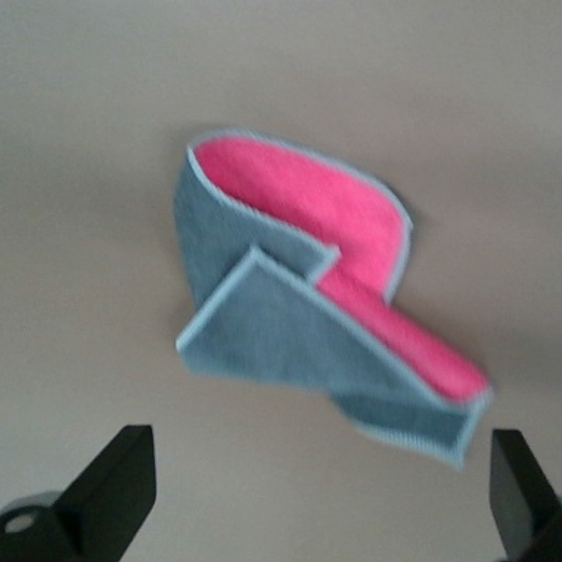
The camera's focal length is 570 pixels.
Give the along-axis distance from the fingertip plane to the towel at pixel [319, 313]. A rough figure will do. Approx. 0.15 metres
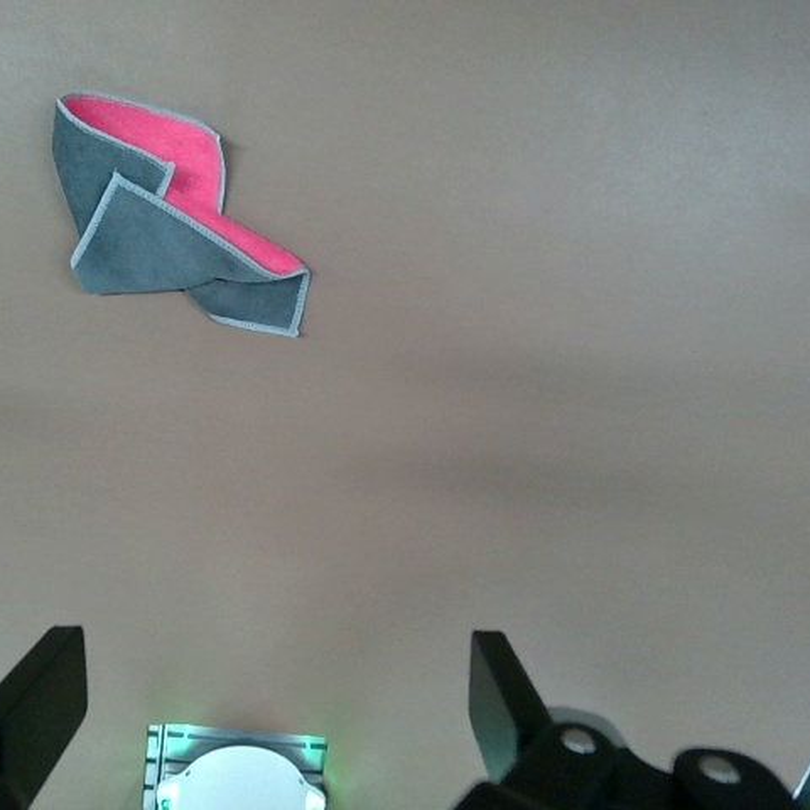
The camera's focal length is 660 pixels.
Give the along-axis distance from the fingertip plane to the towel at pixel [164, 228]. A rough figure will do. Approx. 0.37 metres
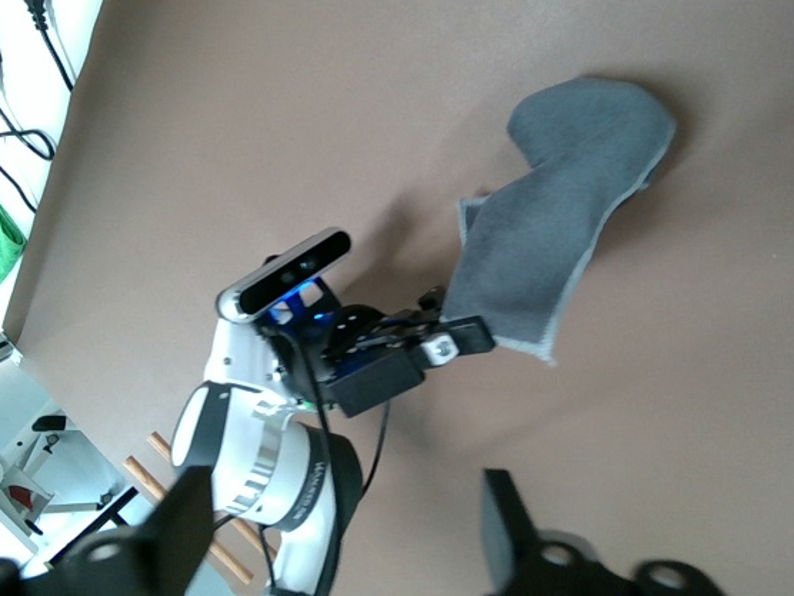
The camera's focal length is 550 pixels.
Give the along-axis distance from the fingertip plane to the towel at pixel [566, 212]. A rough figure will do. Approx. 0.19 metres
